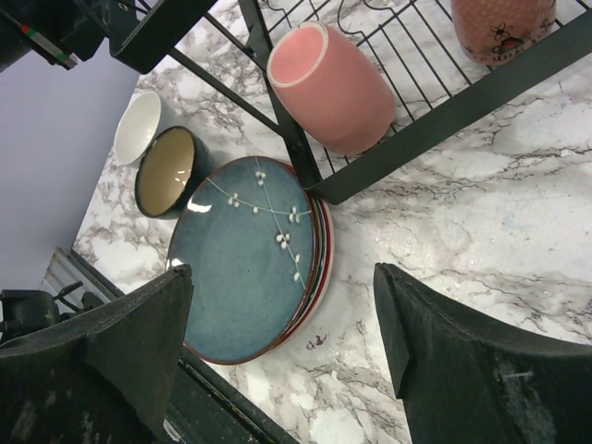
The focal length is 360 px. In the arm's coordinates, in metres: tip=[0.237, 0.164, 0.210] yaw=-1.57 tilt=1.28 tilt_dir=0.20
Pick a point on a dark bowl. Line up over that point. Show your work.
Dark bowl: at (176, 164)
Where the gripper would land: (427, 313)
Offset right in the image ~ -0.300 m
Offset up in the image ~ 0.218 m
Image right, in the arm's axes = (cos(yaw), sin(yaw)) = (cos(-1.57), sin(-1.57)) = (0.001, -1.000)
Image up, in the arm's axes = (-sin(yaw), cos(yaw)) = (1.000, 0.001)
Move = offset right * image right + offset up * image up = -0.300 * (0.001, -1.000) + 0.218 * (1.000, 0.001) = (0.218, 0.300) m
New position = tip + move = (0.237, 0.164) + (0.218, 0.300) = (0.455, 0.464) m
Distance to move = sqrt(0.218**2 + 0.300**2) = 0.371 m
Lined up to begin with (within 0.02 m)? 0.371 >= 0.02, so no
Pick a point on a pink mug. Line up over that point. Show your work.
Pink mug: at (326, 82)
Where the gripper would land: (427, 313)
Offset right in the image ~ -0.018 m
Offset up in the image ~ 0.159 m
Image right, in the arm's axes = (cos(yaw), sin(yaw)) = (cos(-1.57), sin(-1.57)) = (0.001, -1.000)
Image up, in the arm's axes = (-sin(yaw), cos(yaw)) = (1.000, 0.001)
Move = offset right * image right + offset up * image up = -0.018 * (0.001, -1.000) + 0.159 * (1.000, 0.001) = (0.159, 0.018) m
New position = tip + move = (0.237, 0.164) + (0.159, 0.018) = (0.396, 0.182) m
Distance to move = sqrt(0.159**2 + 0.018**2) = 0.160 m
Lined up to begin with (within 0.02 m)? 0.160 >= 0.02, so no
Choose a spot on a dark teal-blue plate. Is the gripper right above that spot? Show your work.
Dark teal-blue plate: at (245, 236)
Where the gripper would land: (427, 313)
Offset right in the image ~ -0.171 m
Offset up in the image ~ 0.091 m
Image right, in the arm's axes = (cos(yaw), sin(yaw)) = (cos(-1.57), sin(-1.57)) = (0.001, -1.000)
Image up, in the arm's axes = (-sin(yaw), cos(yaw)) = (1.000, 0.001)
Move = offset right * image right + offset up * image up = -0.171 * (0.001, -1.000) + 0.091 * (1.000, 0.001) = (0.091, 0.171) m
New position = tip + move = (0.237, 0.164) + (0.091, 0.171) = (0.328, 0.335) m
Distance to move = sqrt(0.091**2 + 0.171**2) = 0.194 m
Lined up (within 0.02 m)? 0.194 >= 0.02, so no
